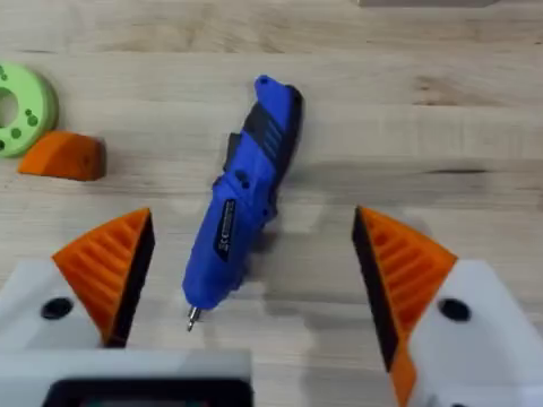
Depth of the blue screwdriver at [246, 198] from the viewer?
0.335 metres or so.
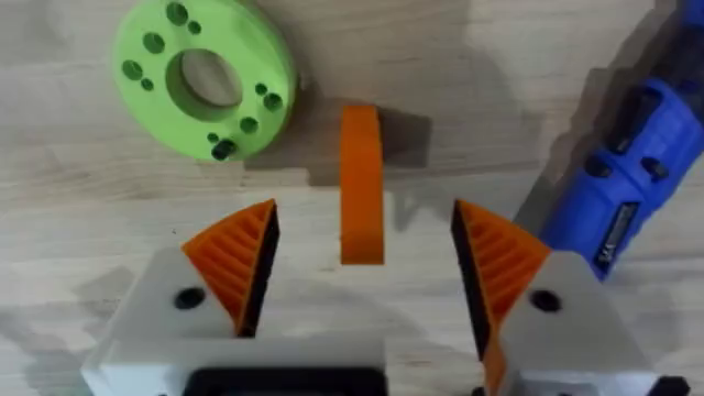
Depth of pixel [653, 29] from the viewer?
0.207 metres or so.
